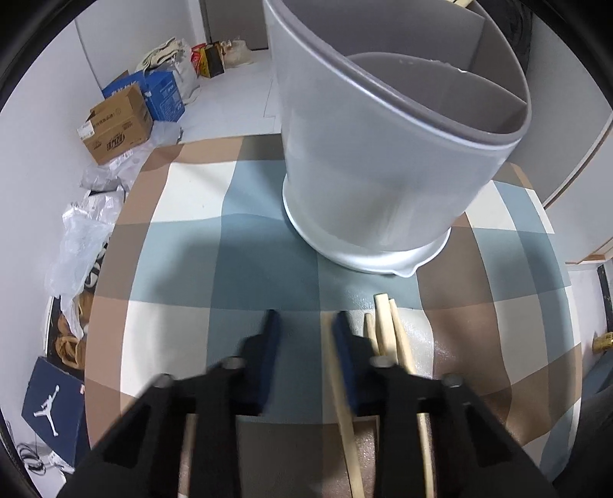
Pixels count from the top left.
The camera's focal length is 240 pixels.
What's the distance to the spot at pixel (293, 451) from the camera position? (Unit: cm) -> 9 cm.
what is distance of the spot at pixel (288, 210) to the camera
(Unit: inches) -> 5 in.
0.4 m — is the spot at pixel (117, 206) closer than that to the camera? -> No.
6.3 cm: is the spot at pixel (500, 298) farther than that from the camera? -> Yes.
